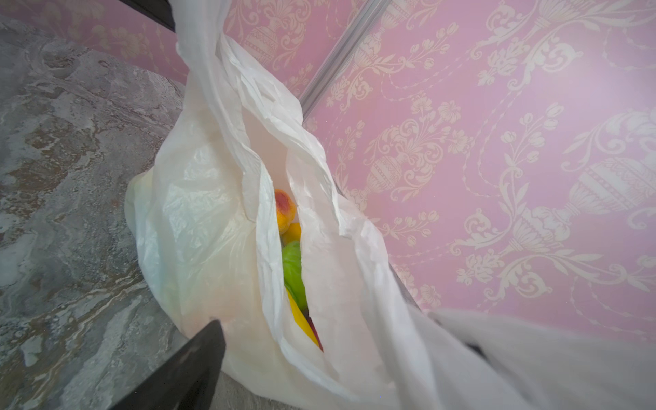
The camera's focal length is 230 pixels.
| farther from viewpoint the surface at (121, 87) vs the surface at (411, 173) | the surface at (411, 173) |
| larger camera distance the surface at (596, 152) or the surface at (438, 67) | the surface at (438, 67) |
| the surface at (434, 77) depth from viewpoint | 0.532 metres |
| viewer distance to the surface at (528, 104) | 0.440 metres |
